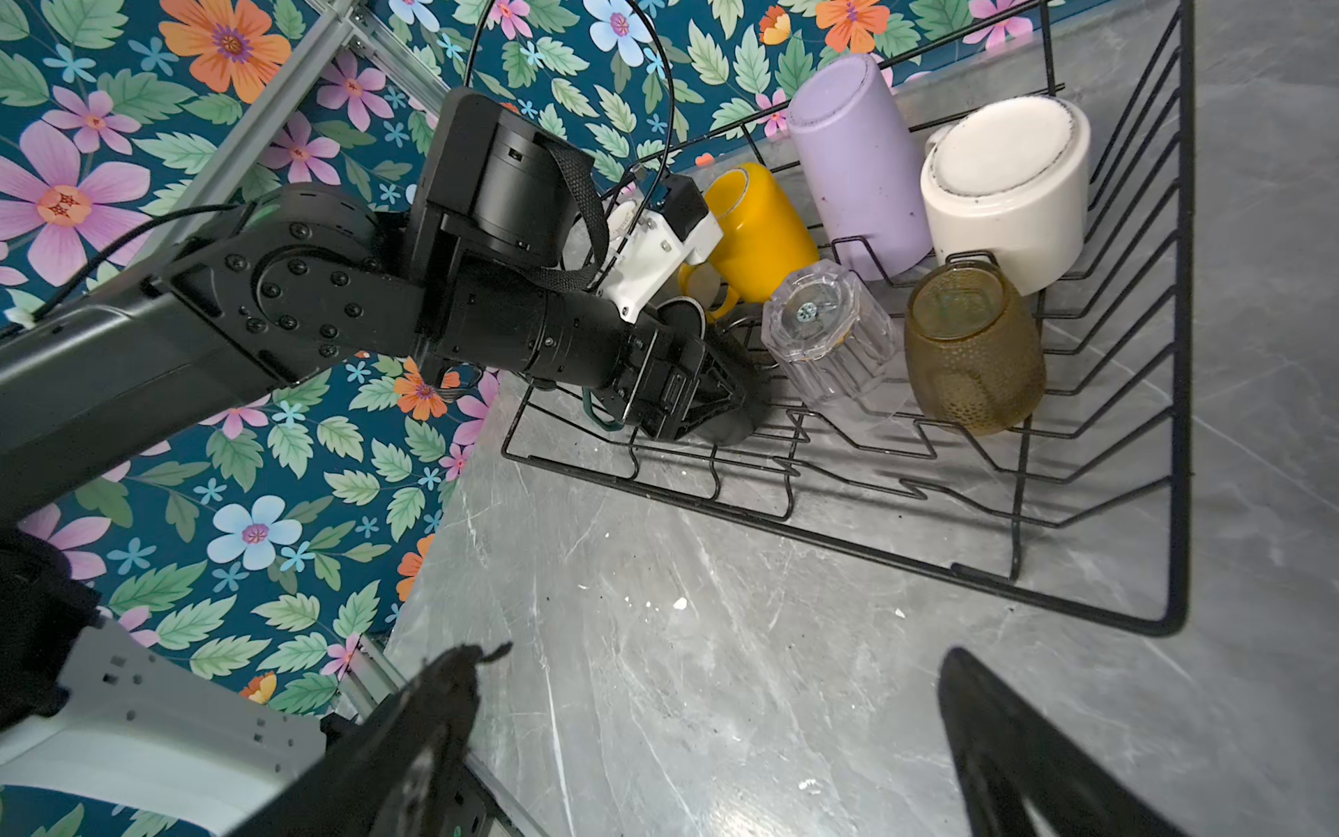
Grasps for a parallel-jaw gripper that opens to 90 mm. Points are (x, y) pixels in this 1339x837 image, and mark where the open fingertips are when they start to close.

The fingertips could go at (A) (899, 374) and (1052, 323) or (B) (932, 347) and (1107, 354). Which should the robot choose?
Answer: A

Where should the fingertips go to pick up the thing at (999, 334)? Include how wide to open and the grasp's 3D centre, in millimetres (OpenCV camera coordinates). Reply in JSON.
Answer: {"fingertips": [[895, 345], [1052, 349]], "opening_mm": 77, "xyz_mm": [147, -30, 261]}

